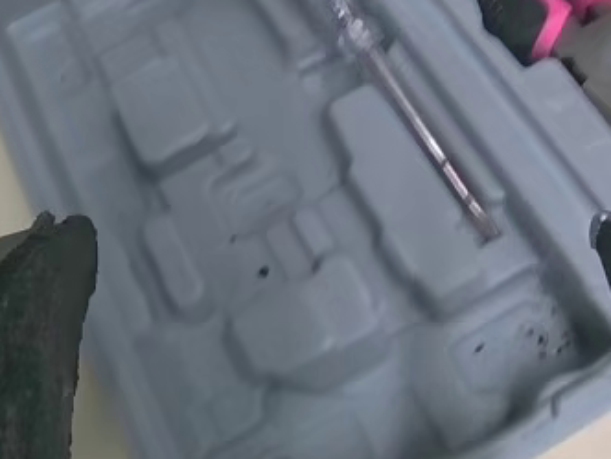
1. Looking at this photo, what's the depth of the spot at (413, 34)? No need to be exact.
8 inches, roughly.
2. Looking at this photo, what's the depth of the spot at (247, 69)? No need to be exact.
8 inches, roughly.
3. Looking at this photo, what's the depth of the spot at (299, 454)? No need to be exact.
7 inches, roughly.
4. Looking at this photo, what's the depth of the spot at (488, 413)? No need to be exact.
7 inches, roughly.
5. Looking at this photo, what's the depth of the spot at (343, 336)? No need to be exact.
7 inches, roughly.
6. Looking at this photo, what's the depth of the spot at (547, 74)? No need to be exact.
8 inches, roughly.
